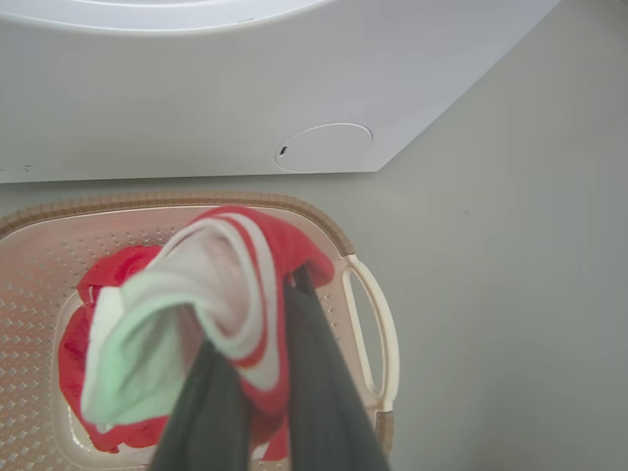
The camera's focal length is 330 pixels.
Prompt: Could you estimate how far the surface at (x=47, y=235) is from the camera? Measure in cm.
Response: The estimated depth of the surface at (x=47, y=235) from the camera is 23.5 cm.

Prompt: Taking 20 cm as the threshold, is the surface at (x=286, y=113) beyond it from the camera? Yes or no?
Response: yes

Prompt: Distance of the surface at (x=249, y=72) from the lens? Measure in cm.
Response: In camera coordinates, the surface at (x=249, y=72) has a depth of 24.8 cm.

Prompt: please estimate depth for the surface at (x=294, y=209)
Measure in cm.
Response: The range from the camera to the surface at (x=294, y=209) is 28.4 cm.

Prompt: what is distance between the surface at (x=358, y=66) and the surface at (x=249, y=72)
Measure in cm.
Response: The distance separating the surface at (x=358, y=66) and the surface at (x=249, y=72) is roughly 9.0 cm.

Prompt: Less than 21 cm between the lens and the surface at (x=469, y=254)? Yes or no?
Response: no

